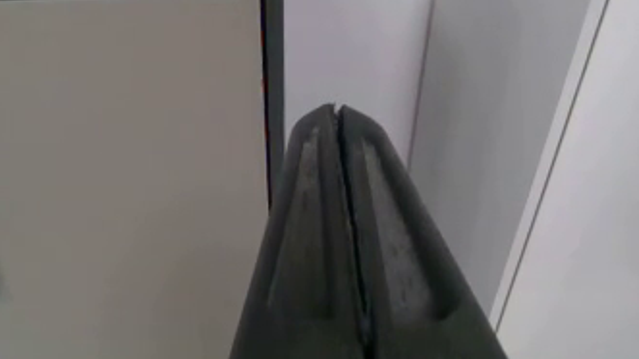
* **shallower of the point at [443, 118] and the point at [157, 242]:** The point at [157, 242].
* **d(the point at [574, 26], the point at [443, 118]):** 24.8 centimeters.
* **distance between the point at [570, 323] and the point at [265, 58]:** 36.1 centimeters.
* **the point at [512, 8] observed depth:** 43.8 centimeters.
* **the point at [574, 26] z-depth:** 36.4 centimeters.
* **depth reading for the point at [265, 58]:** 36.7 centimeters.
